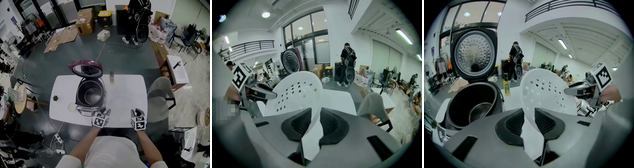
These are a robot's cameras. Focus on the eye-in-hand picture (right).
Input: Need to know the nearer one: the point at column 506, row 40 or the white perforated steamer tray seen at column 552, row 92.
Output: Out of the point at column 506, row 40 and the white perforated steamer tray seen at column 552, row 92, closest to the camera is the white perforated steamer tray seen at column 552, row 92.
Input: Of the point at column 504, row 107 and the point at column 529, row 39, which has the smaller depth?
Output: Between the point at column 504, row 107 and the point at column 529, row 39, the one closer to the camera is the point at column 504, row 107.
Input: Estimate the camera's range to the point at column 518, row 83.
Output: The camera is separated from the point at column 518, row 83 by 2.03 meters.
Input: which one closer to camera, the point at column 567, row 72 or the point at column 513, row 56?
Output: From the camera's viewpoint, the closer of the point at column 567, row 72 and the point at column 513, row 56 is the point at column 513, row 56.
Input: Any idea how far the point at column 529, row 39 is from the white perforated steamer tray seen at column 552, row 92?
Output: Between the point at column 529, row 39 and the white perforated steamer tray seen at column 552, row 92, the distance is 3.51 meters.
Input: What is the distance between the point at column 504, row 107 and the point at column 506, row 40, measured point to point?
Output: In the real scene, the point at column 504, row 107 and the point at column 506, row 40 are separated by 2.96 meters, point to point.
